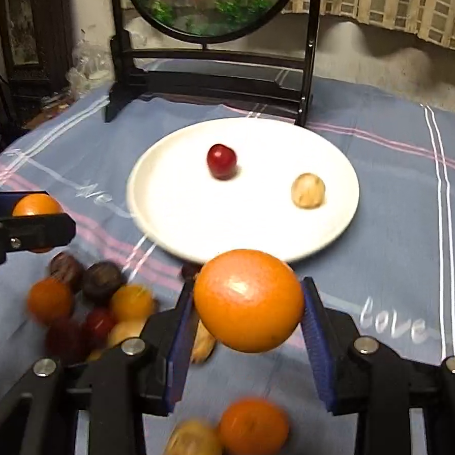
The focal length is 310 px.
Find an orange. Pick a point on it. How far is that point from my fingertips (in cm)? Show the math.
Where the fingertips would meet: at (253, 294), depth ≈ 12.9 cm
Orange: at (248, 297), depth ≈ 9.7 cm
Ahead = object depth − fingertip depth = 9.7 − 12.9 = -3.2 cm
Right of the fingertips ≈ -0.2 cm
Down from the fingertips ≈ -0.8 cm
Straight-line distance = √(ahead² + right² + down²) = √((-3.2)² + (-0.2)² + (-0.8)²) = 3.3 cm
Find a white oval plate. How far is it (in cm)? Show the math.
Pixel: (197, 216)
Edges: (126, 190), (358, 189)
Size in pixels = √((358 − 126)² + (190 − 189)²) = 232 px
Physical size ≈ 25.5 cm
Distance = focal length × physical size ÷ size in pixels = 310 × 25.5 ÷ 232 = 34.1 cm
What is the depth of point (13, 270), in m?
0.272
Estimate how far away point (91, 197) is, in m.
0.350
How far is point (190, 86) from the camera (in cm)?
51.3
